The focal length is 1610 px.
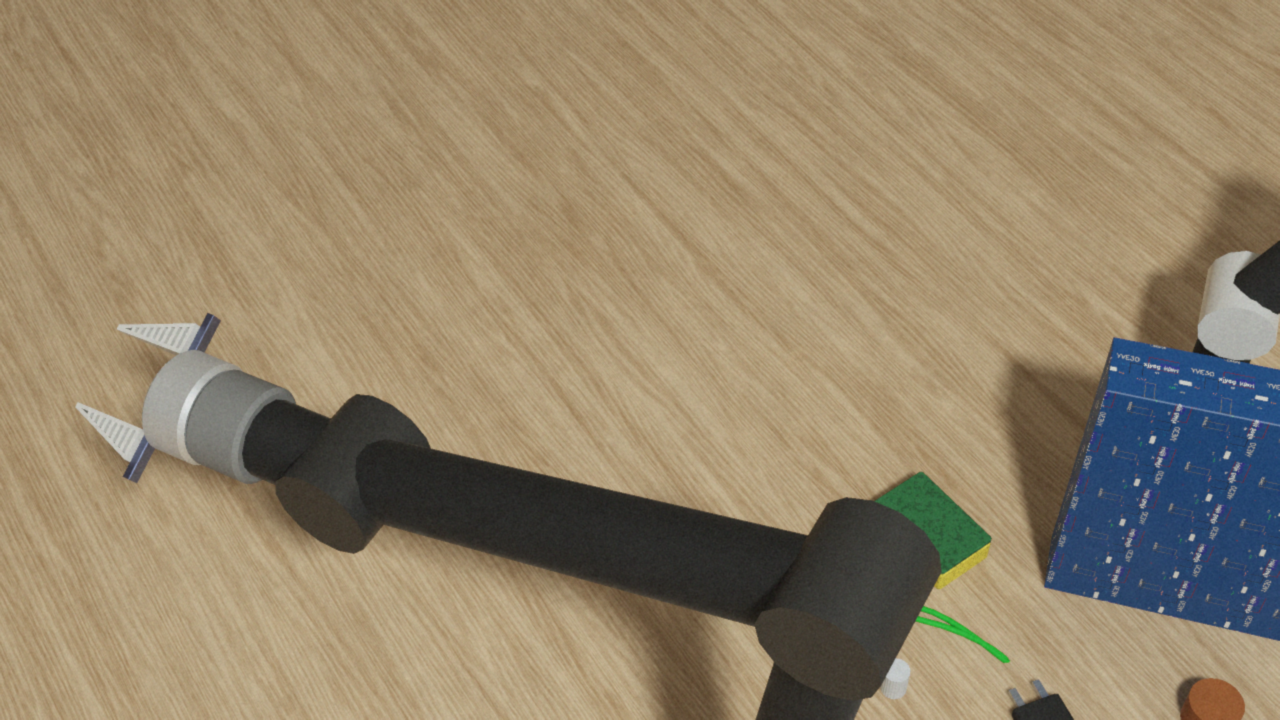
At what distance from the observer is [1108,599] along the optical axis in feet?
4.574

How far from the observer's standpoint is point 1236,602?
1.347 m

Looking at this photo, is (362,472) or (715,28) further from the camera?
(715,28)

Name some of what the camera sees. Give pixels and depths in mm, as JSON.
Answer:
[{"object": "sponge", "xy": [940, 525], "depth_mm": 1416}]

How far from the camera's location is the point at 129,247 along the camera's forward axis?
170.2 centimetres

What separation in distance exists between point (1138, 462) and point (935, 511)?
22.2cm

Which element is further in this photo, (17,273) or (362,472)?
(17,273)

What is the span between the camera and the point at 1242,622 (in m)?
1.365

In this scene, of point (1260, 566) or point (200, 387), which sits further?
point (1260, 566)

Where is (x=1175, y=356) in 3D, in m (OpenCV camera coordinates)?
(0.405, -0.003, 1.222)

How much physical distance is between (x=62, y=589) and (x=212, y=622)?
0.144 m

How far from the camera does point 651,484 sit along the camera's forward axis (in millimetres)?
1489

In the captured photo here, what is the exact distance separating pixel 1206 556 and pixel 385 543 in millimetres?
704

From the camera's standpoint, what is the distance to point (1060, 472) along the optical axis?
4.885ft

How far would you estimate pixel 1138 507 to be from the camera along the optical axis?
1291mm

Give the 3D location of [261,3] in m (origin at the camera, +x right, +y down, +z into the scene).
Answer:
(-0.462, -0.435, 1.969)

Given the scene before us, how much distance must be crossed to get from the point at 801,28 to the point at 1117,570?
2.708 ft

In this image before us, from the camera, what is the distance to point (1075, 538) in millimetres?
1344
